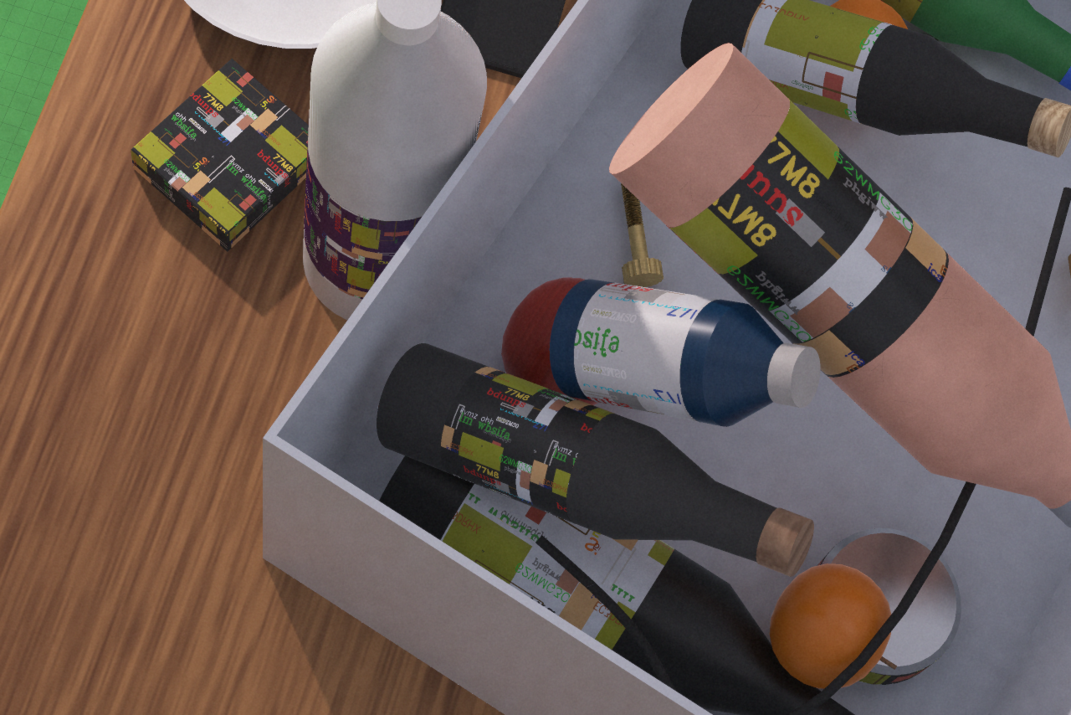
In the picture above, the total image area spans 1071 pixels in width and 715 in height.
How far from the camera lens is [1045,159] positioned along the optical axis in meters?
1.389

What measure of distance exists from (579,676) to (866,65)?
409 mm

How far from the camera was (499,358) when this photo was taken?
130.1cm

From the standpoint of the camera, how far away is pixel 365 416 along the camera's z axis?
1.260 metres

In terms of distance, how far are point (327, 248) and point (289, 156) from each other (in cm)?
10.3

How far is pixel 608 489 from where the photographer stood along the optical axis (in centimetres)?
109.5

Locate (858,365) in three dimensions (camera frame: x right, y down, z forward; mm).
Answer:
(162, 4, 1106)

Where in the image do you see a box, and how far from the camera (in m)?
[226, 154], 1.299 m

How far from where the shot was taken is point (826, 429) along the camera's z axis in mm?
1309

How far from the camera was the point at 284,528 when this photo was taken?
3.815 feet

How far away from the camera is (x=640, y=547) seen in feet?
3.923

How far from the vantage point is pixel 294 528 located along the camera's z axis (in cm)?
115.0

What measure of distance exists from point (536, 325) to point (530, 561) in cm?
13.7

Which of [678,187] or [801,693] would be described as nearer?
[678,187]

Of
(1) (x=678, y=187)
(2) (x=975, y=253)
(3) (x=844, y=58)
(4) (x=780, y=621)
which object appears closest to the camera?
(1) (x=678, y=187)

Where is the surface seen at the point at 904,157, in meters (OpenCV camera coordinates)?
(0.231, -0.125, 1.378)

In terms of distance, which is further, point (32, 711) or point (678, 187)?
point (32, 711)

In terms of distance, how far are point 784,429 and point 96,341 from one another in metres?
0.406
